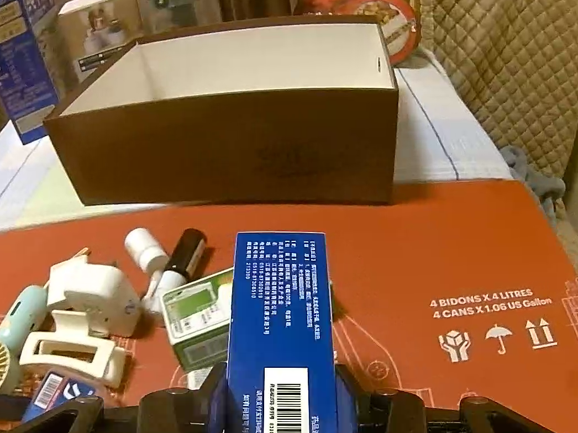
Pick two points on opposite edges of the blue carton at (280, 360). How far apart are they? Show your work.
Real size ≈ 3.4 cm
Edges: (226, 360), (334, 360)
Size in the image = 334 − 226 = 108 px
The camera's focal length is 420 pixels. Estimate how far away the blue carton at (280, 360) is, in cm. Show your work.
Distance = focal length × real size / size in the image = 420 × 3.4 / 108 = 13.2 cm
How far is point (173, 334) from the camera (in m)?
0.263
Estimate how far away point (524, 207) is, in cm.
36.3
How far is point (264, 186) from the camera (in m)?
0.385
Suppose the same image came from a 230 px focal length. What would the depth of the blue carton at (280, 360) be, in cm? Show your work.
Distance = focal length × real size / size in the image = 230 × 3.4 / 108 = 7.2 cm
